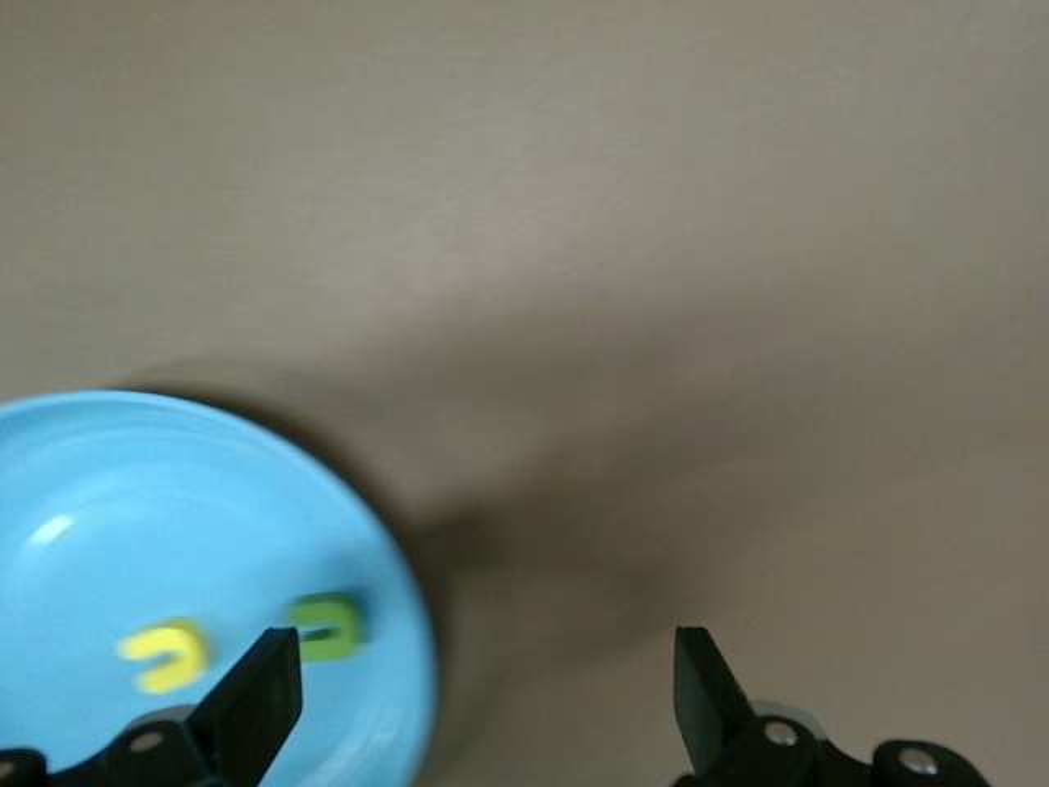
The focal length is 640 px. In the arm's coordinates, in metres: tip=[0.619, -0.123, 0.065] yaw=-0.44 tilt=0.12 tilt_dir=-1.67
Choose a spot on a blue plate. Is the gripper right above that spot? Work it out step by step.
Blue plate: at (169, 532)
Where the gripper would land: (493, 530)
Error right in the image: about -0.116 m
Error up in the image: about 0.005 m
Image right, in the arm's axes = (cos(yaw), sin(yaw)) = (cos(-0.44), sin(-0.44)) = (0.905, -0.426)
Image up, in the arm's axes = (-sin(yaw), cos(yaw)) = (0.426, 0.905)
Move = error right * image right + error up * image up = -0.116 * (0.905, -0.426) + 0.005 * (0.426, 0.905) = (-0.103, 0.054) m
Target = tip + move = (0.619, -0.123) + (-0.103, 0.054) = (0.516, -0.069) m
Length of the move = sqrt((-0.103)^2 + 0.054^2) = 0.116 m
Lined up (within 0.02 m)? 0.116 >= 0.02, so no
